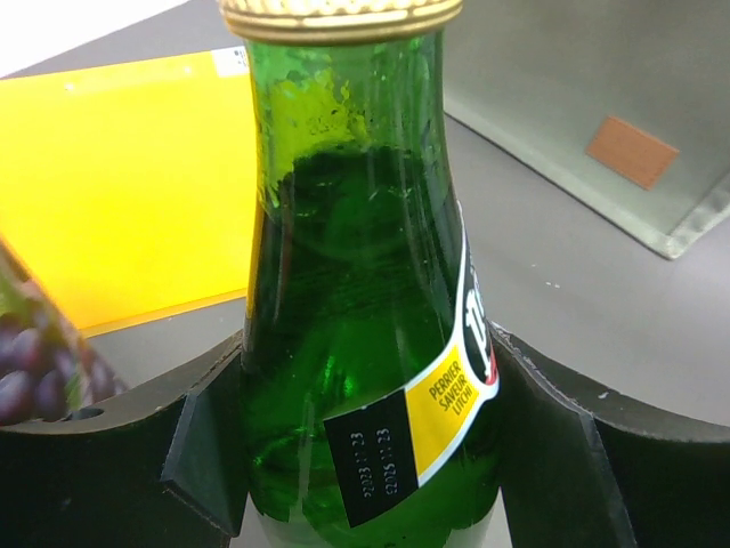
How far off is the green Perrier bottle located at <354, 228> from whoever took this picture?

71 millimeters.

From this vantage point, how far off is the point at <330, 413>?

77 millimeters.

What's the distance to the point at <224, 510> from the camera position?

102 millimeters.

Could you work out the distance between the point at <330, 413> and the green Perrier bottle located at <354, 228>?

32 millimeters.

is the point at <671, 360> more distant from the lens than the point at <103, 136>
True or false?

False.

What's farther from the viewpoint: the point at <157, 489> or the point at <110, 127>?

The point at <110, 127>.

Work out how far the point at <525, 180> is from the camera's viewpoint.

328 millimeters.

